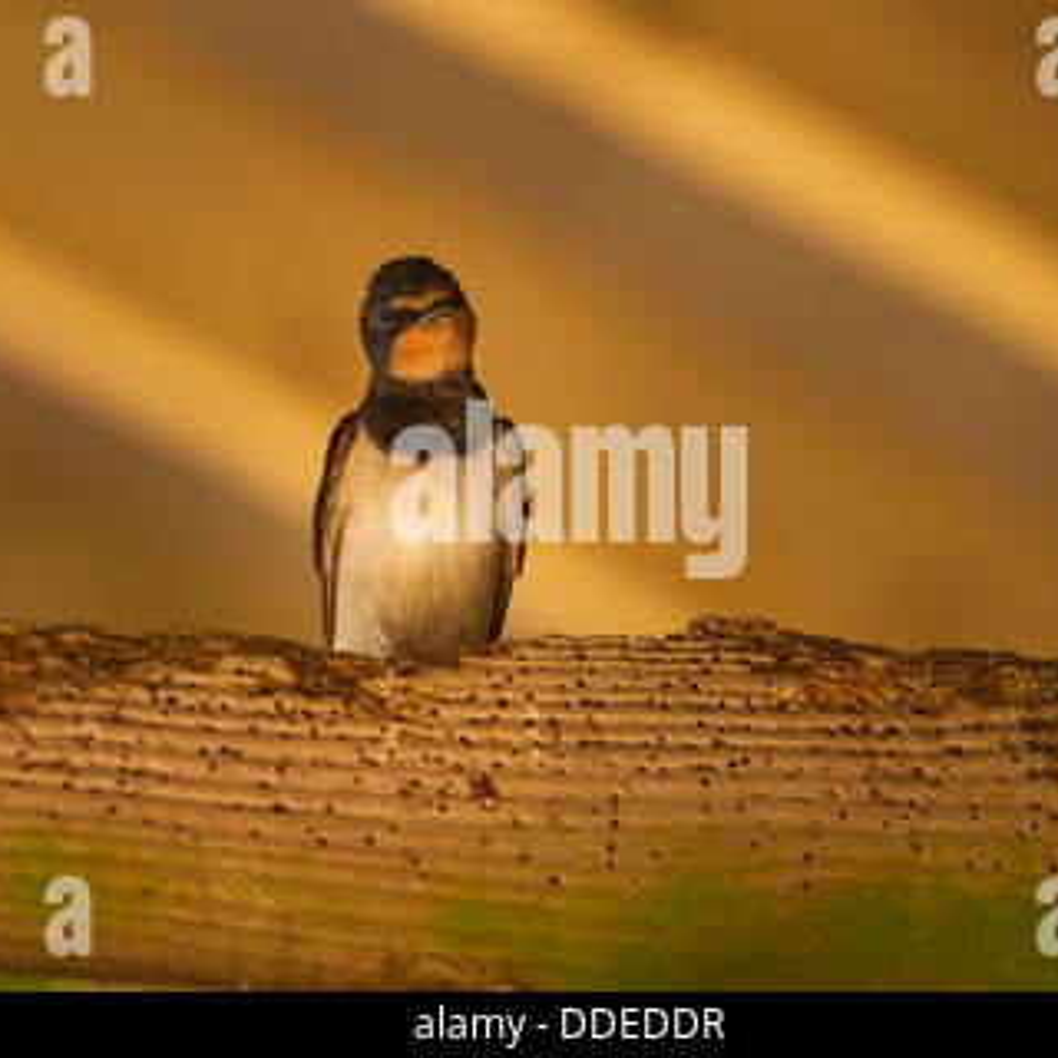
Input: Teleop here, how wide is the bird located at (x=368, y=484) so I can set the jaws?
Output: The bird located at (x=368, y=484): about 4.5 cm.
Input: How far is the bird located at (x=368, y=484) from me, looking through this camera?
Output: Maybe 59.1 cm.
